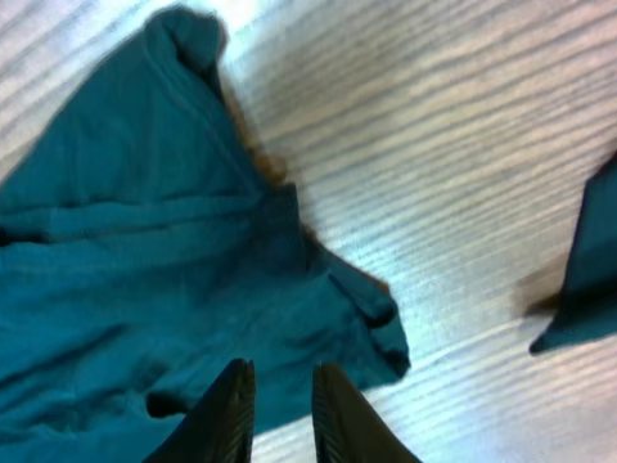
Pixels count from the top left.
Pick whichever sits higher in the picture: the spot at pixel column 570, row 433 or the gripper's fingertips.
The gripper's fingertips are higher in the picture.
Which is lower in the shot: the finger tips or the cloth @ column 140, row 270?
In the shot, the finger tips appear lower than the cloth @ column 140, row 270.
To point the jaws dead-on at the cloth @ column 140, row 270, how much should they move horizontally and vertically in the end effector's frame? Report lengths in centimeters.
You'd move 7.1 centimeters to the left and 3.5 centimeters down.
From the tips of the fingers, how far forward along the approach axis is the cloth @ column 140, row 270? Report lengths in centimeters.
11.0 centimeters or so.
